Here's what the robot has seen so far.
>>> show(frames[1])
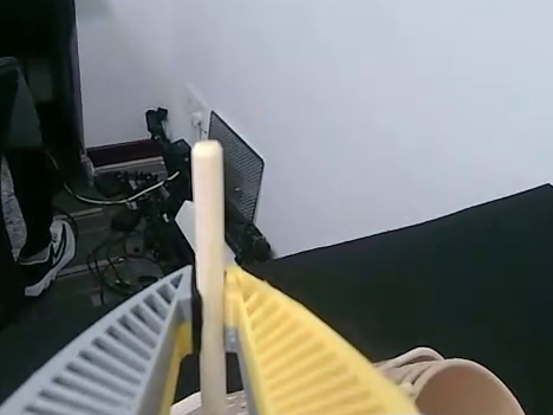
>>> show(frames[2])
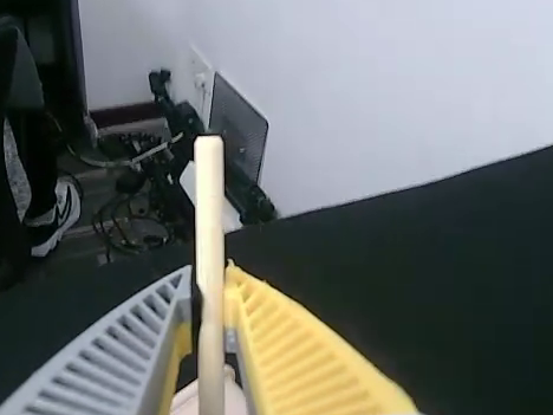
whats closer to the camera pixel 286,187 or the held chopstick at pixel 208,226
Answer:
held chopstick at pixel 208,226
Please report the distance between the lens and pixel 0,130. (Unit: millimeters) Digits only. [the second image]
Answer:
578
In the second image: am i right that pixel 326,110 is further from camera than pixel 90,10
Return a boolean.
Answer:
false
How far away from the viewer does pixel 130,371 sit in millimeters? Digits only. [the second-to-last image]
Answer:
95
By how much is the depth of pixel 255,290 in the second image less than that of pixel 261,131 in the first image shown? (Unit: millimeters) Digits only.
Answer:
1158
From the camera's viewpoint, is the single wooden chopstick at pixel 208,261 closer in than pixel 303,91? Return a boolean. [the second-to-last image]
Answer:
true
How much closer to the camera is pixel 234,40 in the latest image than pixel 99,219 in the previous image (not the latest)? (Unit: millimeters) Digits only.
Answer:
339
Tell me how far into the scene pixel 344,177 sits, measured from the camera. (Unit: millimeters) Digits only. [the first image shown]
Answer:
1049
